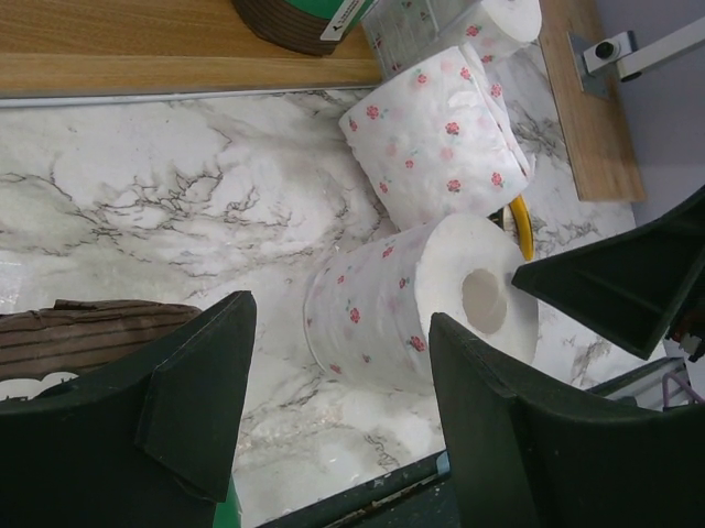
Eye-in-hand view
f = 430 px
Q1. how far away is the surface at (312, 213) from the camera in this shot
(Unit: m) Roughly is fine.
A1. 0.33m.

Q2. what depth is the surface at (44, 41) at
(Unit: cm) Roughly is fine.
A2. 23cm.

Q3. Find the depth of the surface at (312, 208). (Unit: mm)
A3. 329mm.

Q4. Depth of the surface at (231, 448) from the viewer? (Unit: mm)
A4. 124mm.

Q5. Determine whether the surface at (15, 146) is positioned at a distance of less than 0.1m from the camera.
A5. No.

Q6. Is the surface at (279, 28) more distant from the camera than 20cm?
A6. Yes.

